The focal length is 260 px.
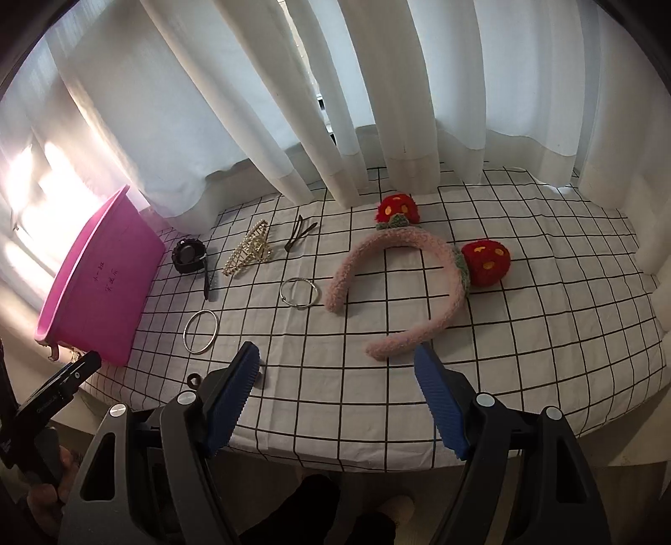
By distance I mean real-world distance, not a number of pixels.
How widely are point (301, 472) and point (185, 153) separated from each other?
1.095m

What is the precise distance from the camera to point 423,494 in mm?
664

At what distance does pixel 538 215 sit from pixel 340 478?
0.998m

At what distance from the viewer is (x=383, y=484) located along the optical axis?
2.388ft

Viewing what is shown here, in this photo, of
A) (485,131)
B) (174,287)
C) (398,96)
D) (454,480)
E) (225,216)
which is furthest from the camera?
(454,480)

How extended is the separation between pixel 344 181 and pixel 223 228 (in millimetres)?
265

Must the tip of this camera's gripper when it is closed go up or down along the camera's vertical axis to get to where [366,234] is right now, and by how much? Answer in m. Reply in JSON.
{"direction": "up", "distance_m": 0.111}

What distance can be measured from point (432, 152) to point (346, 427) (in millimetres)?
361

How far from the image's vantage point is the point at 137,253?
0.412 metres

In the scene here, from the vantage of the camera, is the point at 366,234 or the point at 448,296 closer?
the point at 448,296

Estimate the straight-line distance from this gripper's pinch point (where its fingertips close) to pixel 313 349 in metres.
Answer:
0.163

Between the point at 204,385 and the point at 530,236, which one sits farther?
the point at 530,236

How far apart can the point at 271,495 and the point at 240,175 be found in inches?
44.65

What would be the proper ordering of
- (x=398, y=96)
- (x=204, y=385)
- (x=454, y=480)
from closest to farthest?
(x=204, y=385)
(x=398, y=96)
(x=454, y=480)

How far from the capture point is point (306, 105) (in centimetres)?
25.5

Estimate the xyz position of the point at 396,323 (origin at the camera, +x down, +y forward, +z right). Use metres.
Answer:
(0.039, 0.277, 0.064)

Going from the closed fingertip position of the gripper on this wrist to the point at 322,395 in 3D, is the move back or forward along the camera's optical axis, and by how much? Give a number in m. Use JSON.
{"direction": "forward", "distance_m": 0.126}

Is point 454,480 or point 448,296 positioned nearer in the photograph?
point 448,296

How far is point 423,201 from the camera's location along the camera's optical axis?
1.179 ft

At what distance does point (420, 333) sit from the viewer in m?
0.238

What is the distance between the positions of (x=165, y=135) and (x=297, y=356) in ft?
1.487

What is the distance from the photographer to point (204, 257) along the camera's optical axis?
1.321 feet

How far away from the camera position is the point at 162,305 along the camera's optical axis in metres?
0.408

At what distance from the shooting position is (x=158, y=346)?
35.8 centimetres

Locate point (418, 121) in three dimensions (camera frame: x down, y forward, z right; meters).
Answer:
(-0.211, 0.268, 0.103)

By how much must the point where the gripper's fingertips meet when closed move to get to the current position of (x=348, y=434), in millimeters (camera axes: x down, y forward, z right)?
(109, 98, 10)

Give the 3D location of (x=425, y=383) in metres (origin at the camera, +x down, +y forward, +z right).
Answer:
(0.041, 0.100, 0.037)
